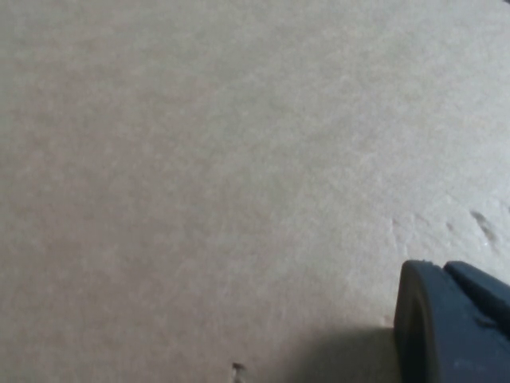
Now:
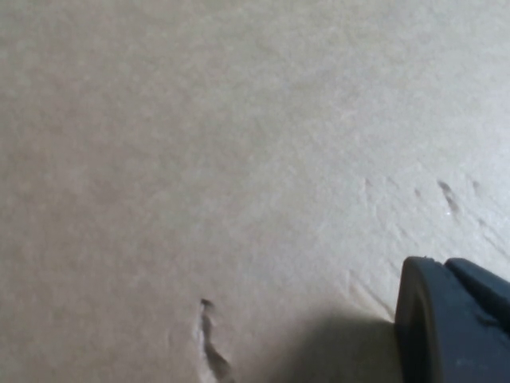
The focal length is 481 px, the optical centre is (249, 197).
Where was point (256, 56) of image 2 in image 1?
[271, 116]
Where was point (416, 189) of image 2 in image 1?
[448, 223]
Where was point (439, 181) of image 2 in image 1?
[472, 211]
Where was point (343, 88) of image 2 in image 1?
[359, 133]
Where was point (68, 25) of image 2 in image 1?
[94, 117]
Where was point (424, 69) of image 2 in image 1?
[442, 101]
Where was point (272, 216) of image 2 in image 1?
[298, 270]
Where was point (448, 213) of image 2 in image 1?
[485, 244]
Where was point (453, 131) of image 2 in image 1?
[481, 158]
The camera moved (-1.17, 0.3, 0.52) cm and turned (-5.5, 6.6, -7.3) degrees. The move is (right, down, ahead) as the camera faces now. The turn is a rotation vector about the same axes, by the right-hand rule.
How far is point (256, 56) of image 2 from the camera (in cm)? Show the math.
In image 1: (271, 116)
Lens distortion: small
Corrected for the turn = (271, 116) rotated by (5.5, -6.6, 7.3) degrees = (229, 68)
Shift in x = 229 - 256 = -27 px
Pixels from centre = 229 - 249 = -20 px
Depth = (focal length × move right - pixels from centre × move ahead) / shift = (481 × (-1.17) - (-20) × 0.52) / (-27) = (-562.77 - (-10.4)) / (-27) = -552.37 / (-27) = 20.5 cm
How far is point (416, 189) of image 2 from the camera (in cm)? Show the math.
In image 1: (448, 223)
Lens distortion: small
Corrected for the turn = (448, 223) rotated by (5.5, -6.6, 7.3) degrees = (384, 197)
Shift in x = 384 - 416 = -32 px
Pixels from centre = 384 - 249 = 135 px
Depth = (focal length × move right - pixels from centre × move ahead) / shift = (481 × (-1.17) - 135 × 0.52) / (-32) = (-562.77 - 70.2) / (-32) = -632.97 / (-32) = 19.8 cm
